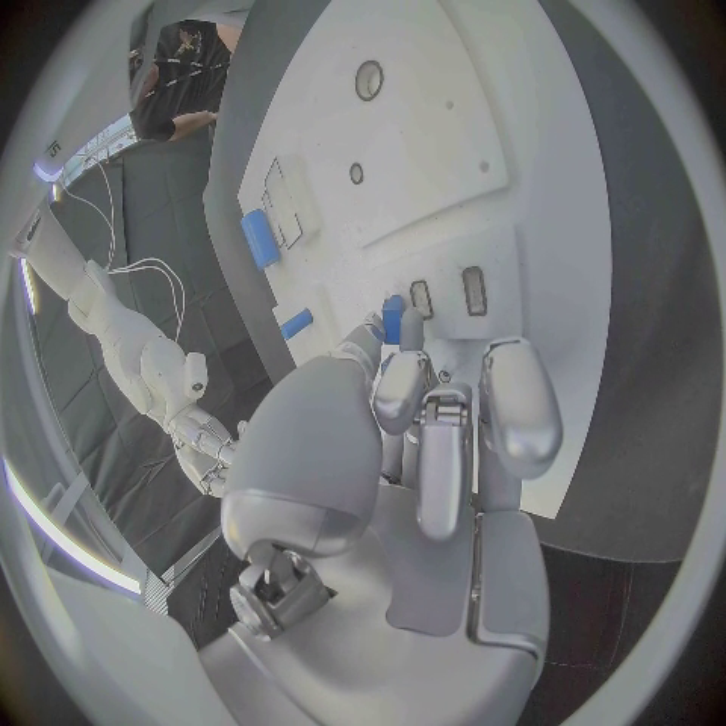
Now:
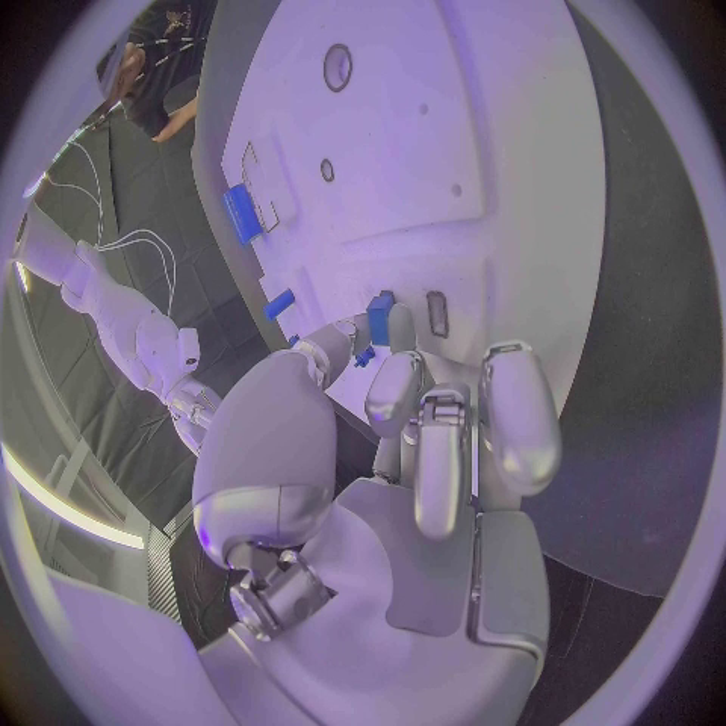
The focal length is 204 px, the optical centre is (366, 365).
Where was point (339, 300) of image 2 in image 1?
[362, 310]
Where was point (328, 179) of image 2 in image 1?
[357, 181]
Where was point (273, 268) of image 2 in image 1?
[288, 294]
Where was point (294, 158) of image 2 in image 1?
[319, 170]
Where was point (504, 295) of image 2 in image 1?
[535, 259]
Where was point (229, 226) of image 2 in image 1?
[241, 261]
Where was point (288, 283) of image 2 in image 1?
[305, 303]
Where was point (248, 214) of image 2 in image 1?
[266, 237]
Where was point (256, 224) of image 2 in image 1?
[274, 247]
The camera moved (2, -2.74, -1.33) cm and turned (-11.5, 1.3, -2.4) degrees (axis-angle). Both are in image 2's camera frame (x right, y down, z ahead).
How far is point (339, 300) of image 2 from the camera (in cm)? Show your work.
In image 1: (362, 310)
Lens distortion: too large to triangulate
Estimated depth ≈ 18.5 cm
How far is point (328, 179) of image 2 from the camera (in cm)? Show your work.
In image 1: (357, 181)
Lens distortion: too large to triangulate
Estimated depth ≈ 11.0 cm
